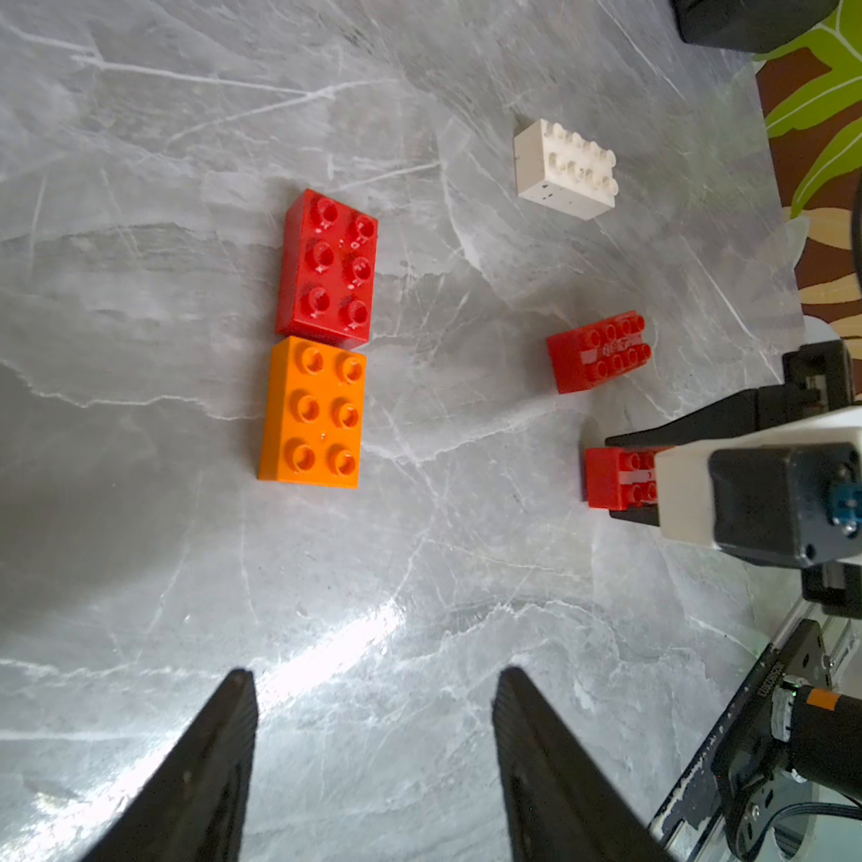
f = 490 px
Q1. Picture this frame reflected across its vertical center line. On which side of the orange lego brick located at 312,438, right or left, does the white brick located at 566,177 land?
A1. left

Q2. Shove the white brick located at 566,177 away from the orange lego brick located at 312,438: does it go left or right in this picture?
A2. right

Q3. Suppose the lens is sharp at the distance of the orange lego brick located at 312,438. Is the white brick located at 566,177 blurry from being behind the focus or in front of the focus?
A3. behind the focus

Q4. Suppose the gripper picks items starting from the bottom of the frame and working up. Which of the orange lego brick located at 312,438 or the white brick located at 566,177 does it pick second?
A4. the white brick

